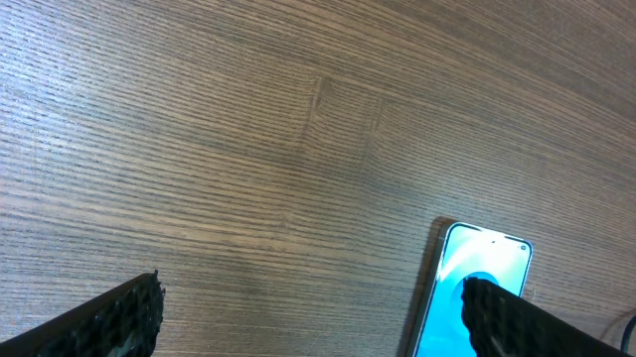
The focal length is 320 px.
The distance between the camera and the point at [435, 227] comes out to 20 cm.
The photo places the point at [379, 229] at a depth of 19 cm.
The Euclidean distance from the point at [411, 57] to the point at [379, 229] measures 10 cm.
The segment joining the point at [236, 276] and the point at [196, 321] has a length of 3 cm.
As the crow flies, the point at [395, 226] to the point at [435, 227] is 3 cm.
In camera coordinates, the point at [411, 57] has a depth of 19 cm.
